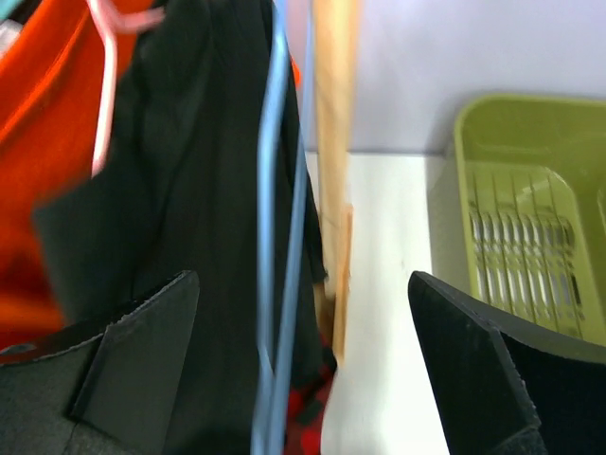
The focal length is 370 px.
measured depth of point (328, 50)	147 mm
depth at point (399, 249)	601 mm
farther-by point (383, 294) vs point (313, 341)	162 mm
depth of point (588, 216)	579 mm
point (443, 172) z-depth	538 mm
